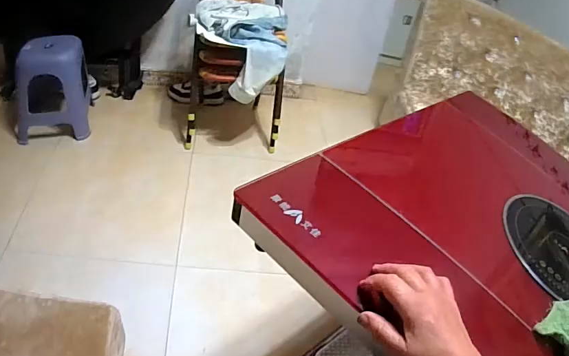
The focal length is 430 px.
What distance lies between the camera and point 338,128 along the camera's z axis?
2.038 m

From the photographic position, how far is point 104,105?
1897mm

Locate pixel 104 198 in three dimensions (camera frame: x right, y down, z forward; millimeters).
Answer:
(-657, 63, 1455)

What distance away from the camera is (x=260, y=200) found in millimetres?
549

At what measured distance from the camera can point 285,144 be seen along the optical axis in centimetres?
183.5

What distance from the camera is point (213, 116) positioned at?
1.996m

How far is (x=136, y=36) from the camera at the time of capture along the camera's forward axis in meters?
1.873

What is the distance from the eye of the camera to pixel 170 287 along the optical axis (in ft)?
3.956

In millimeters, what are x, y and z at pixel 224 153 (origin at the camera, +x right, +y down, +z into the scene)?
(-247, -105, 1760)

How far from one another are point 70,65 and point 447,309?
1676 millimetres

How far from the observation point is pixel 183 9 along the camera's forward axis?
6.150ft

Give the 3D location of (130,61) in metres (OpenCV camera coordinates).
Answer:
(-0.730, -0.584, 1.914)

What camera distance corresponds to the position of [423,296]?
40.8 centimetres

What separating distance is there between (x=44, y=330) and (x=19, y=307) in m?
0.082
